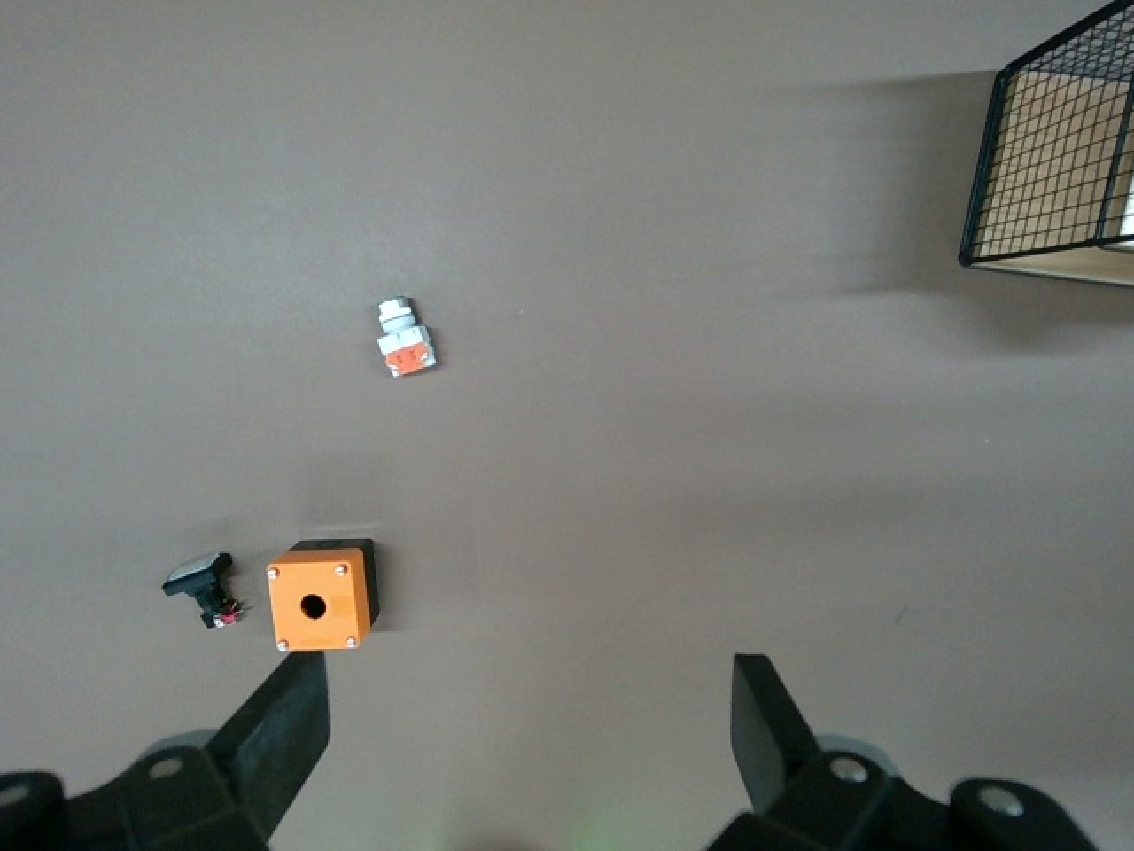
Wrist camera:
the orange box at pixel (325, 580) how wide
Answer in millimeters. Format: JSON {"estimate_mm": 87}
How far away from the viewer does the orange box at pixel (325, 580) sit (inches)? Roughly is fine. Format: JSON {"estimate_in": 22}
